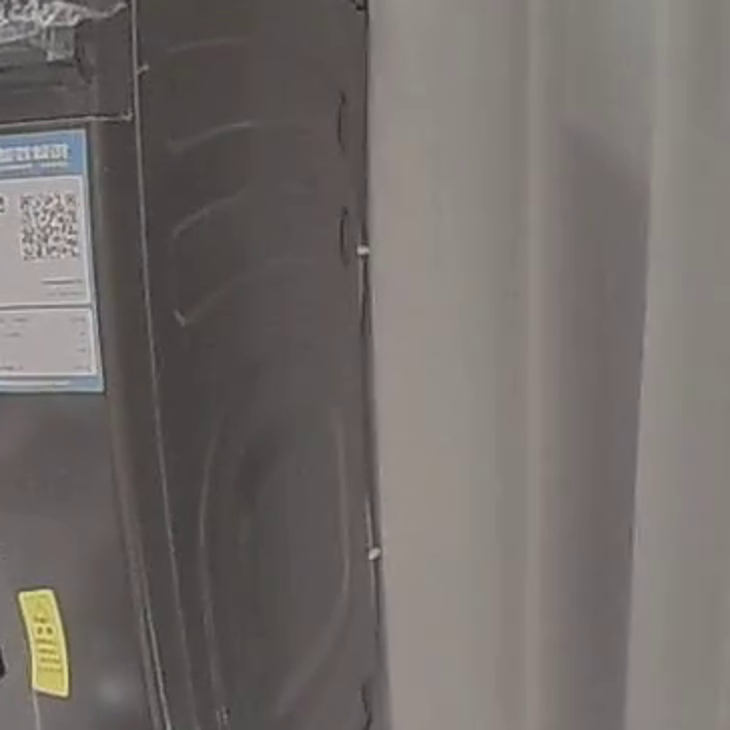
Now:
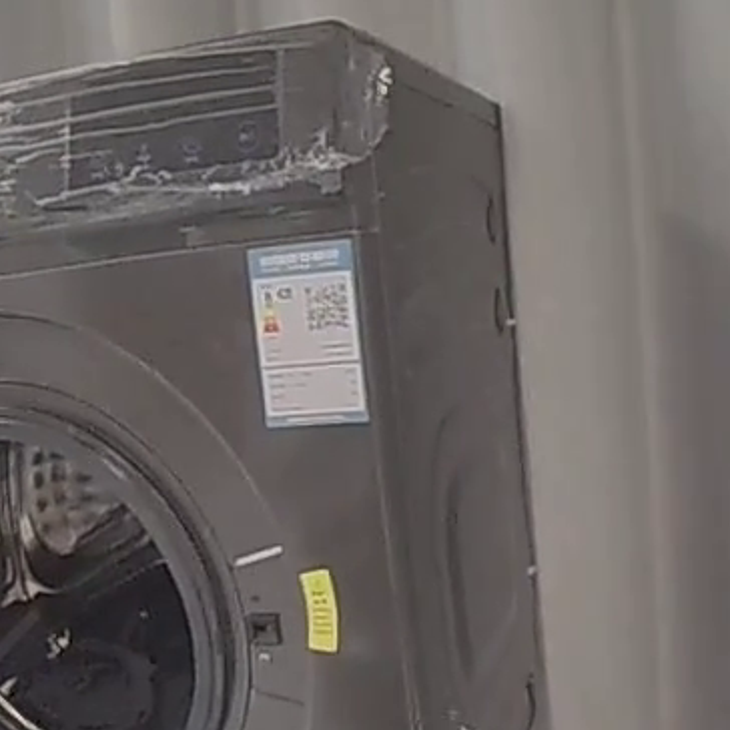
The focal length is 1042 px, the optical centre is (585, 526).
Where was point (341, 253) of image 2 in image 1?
[73, 150]
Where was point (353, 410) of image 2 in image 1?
[82, 371]
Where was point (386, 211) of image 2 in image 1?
[150, 93]
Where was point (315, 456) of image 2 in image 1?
[38, 428]
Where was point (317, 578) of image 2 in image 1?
[38, 598]
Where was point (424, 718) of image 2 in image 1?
out of view
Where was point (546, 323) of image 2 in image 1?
[407, 254]
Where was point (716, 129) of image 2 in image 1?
[634, 28]
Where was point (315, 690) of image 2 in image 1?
out of view
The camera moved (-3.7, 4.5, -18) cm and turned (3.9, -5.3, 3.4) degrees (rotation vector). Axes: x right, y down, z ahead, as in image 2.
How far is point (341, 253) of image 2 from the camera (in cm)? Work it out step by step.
Match in image 1: (73, 150)
Lens distortion: too large to triangulate
Depth ≈ 59.1 cm
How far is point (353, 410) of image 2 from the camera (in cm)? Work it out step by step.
Match in image 1: (82, 371)
Lens distortion: too large to triangulate
Depth ≈ 61.6 cm
